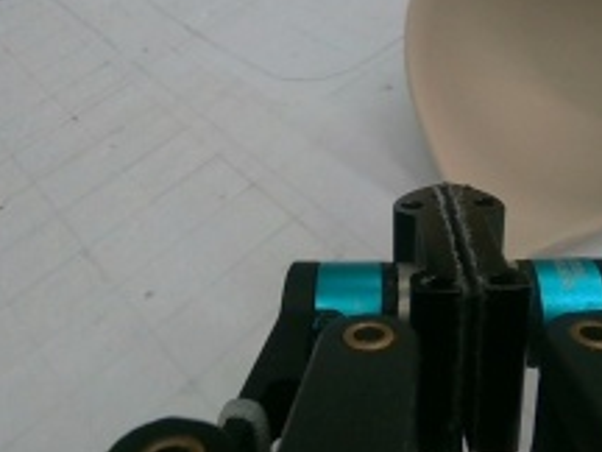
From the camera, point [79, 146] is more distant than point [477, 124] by 2.1 inches.
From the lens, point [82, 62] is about 9.4 inches away.
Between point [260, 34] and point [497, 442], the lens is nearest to point [497, 442].
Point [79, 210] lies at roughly 7.4 inches from the camera.
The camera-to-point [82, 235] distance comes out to 7.2 inches.
